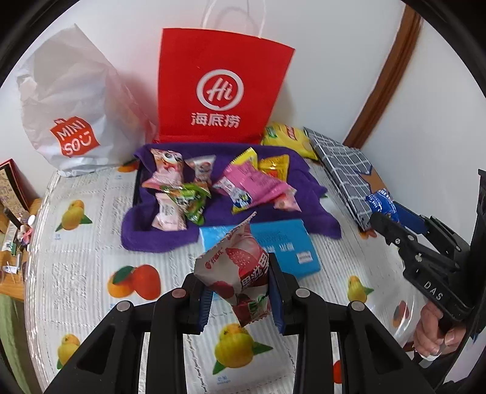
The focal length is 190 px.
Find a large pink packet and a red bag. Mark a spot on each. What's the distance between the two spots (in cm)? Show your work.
Large pink packet: pixel (248, 186), depth ≈ 29.0 cm
Red bag: pixel (220, 81), depth ≈ 26.8 cm
Gap in the image plane ≈ 19.4 cm
Depth gap = 29.0 - 26.8 = 2.2 cm
Straight-line distance = √(gap in the image plane² + depth gap²) = √(19.4² + 2.2²) = 19.5 cm
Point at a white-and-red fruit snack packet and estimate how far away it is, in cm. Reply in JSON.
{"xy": [233, 268], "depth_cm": 8.7}
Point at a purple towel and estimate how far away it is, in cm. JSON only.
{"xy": [139, 235], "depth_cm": 22.3}
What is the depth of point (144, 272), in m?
0.23
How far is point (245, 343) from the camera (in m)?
0.20
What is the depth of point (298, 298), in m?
0.07
